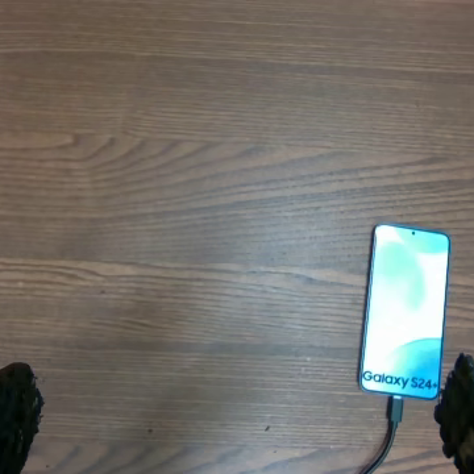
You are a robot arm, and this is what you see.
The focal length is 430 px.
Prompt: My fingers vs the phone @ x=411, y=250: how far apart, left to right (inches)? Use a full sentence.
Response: The sideways correction needed to align the end effector with the phone @ x=411, y=250 is 6.2 inches to the right.

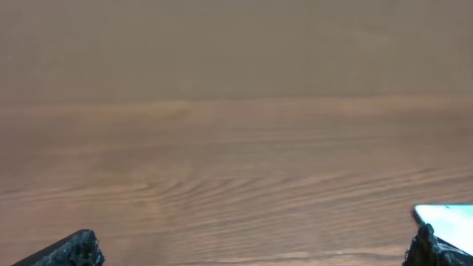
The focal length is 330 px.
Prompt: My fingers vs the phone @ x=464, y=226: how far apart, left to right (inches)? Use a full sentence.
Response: The sideways correction needed to align the end effector with the phone @ x=464, y=226 is 8.2 inches to the right.

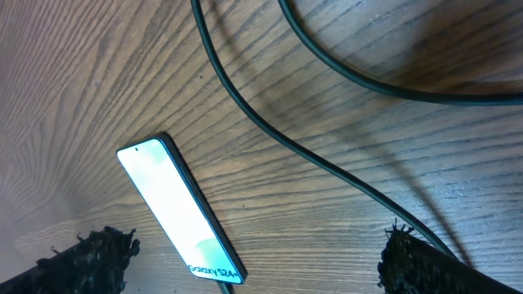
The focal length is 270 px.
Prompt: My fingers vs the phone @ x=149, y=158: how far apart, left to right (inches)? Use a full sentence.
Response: The sideways correction needed to align the end effector with the phone @ x=149, y=158 is 3.7 inches to the left.

